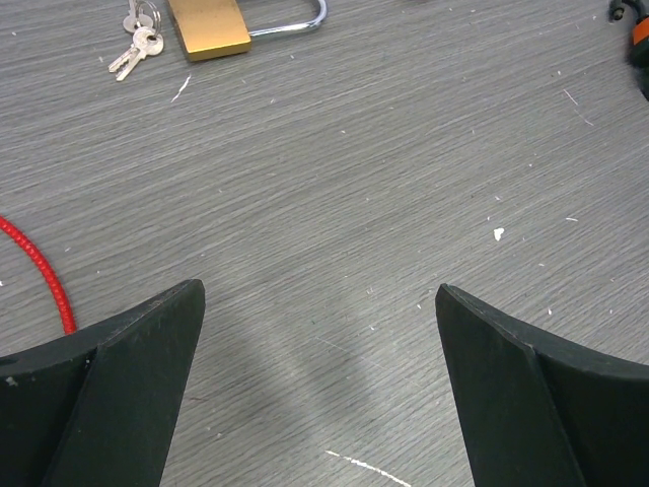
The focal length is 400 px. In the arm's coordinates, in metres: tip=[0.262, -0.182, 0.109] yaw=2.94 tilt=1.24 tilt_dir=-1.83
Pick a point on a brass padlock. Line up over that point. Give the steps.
Brass padlock: pixel (210, 25)
Spot straight below the gripper: (292, 327)
Error right in the picture ≈ -0.066 m
Error up in the picture ≈ 0.198 m
Picture right, in the arm's axes = (cos(yaw), sin(yaw)) = (cos(2.94), sin(2.94)) = (-0.980, 0.200)
Picture up, in the arm's axes = (-sin(yaw), cos(yaw)) = (-0.200, -0.980)
Move = error right * picture right + error up * picture up = -0.066 * (-0.980, 0.200) + 0.198 * (-0.200, -0.980) = (0.025, -0.207) m
New position = tip + move = (0.262, -0.182) + (0.025, -0.207) = (0.287, -0.389) m
Length of the move = sqrt(0.025^2 + (-0.207)^2) = 0.209 m
Lined up before moving (within 0.02 m)? 0.209 >= 0.02, so no
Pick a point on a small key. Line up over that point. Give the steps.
Small key: pixel (147, 45)
Spot straight below the gripper: (292, 327)
Error right in the picture ≈ -0.108 m
Error up in the picture ≈ 0.186 m
Picture right, in the arm's axes = (cos(yaw), sin(yaw)) = (cos(2.94), sin(2.94)) = (-0.980, 0.200)
Picture up, in the arm's axes = (-sin(yaw), cos(yaw)) = (-0.200, -0.980)
Move = error right * picture right + error up * picture up = -0.108 * (-0.980, 0.200) + 0.186 * (-0.200, -0.980) = (0.069, -0.204) m
New position = tip + move = (0.262, -0.182) + (0.069, -0.204) = (0.331, -0.386) m
Length of the move = sqrt(0.069^2 + (-0.204)^2) = 0.215 m
Lined up before moving (within 0.02 m)? 0.215 >= 0.02, so no
